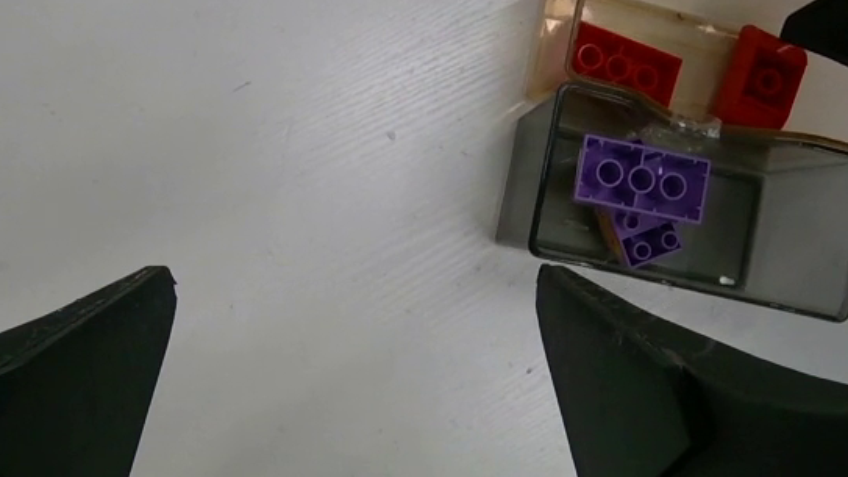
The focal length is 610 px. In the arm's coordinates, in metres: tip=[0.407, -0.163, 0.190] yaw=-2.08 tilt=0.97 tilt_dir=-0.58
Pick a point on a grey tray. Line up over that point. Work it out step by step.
Grey tray: at (792, 218)
Where the gripper would land: (332, 268)
Error right in the picture ≈ 0.262 m
Error up in the picture ≈ 0.026 m
Picture right, in the arm's axes = (cos(yaw), sin(yaw)) = (cos(-2.08), sin(-2.08)) = (-0.487, -0.873)
Picture up, in the arm's axes = (-sin(yaw), cos(yaw)) = (0.873, -0.487)
Move = error right × picture right + error up × picture up = 0.262 × (-0.487, -0.873) + 0.026 × (0.873, -0.487) = (-0.105, -0.241) m
New position = tip + move = (0.407, -0.163) + (-0.105, -0.241) = (0.302, -0.404) m
Length of the move = √((-0.105)² + (-0.241)²) = 0.263 m
Lined up before moving (within 0.02 m)? 0.263 ≥ 0.02, so no
